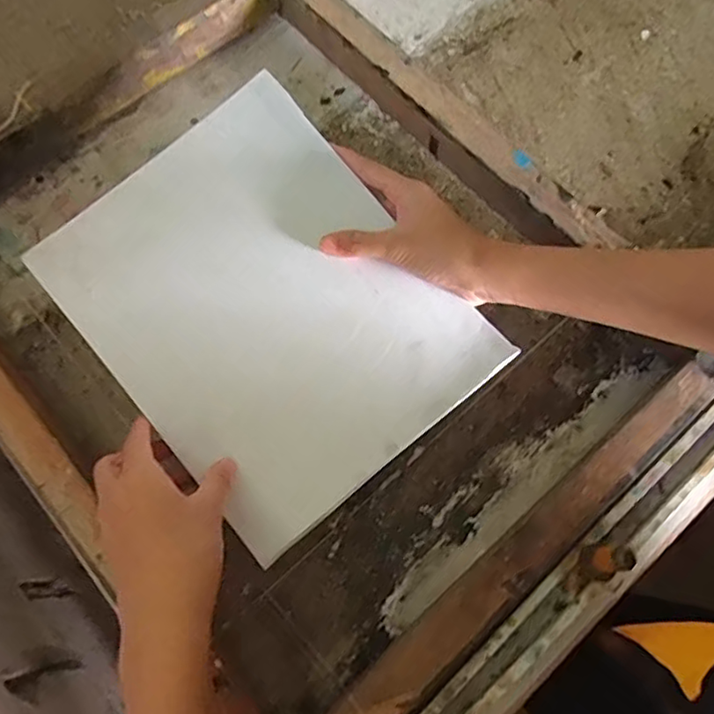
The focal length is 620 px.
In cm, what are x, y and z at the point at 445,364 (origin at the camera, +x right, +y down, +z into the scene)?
(5.8, 0.5, 40.1)

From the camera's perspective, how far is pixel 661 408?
39.2 cm

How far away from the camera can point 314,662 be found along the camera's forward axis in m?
0.377

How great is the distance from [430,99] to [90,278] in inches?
11.04

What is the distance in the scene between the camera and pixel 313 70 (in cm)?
54.7

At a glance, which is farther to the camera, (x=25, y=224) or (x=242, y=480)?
(x=25, y=224)

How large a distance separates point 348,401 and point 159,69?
0.329 meters

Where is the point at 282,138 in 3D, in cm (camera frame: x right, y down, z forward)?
(-5.2, -15.3, 43.8)

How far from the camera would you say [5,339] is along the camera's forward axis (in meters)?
0.461

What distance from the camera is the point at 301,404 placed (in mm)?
396

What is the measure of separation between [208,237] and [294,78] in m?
0.206

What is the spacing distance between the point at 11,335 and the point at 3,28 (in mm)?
307

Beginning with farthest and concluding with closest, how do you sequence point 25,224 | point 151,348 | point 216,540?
point 25,224 → point 151,348 → point 216,540

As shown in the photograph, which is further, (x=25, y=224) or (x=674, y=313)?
(x=25, y=224)

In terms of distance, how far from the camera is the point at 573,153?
51.8 cm

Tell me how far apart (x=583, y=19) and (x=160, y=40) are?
1.224 feet

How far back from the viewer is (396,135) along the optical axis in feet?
1.714

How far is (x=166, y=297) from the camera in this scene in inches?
16.22

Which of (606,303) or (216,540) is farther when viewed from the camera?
(606,303)

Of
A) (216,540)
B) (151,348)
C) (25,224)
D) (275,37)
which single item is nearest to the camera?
(216,540)

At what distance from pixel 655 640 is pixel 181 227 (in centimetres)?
46.9

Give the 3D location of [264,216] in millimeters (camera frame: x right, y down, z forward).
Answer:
(-63, -96, 427)

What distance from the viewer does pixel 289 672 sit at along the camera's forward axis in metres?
0.376
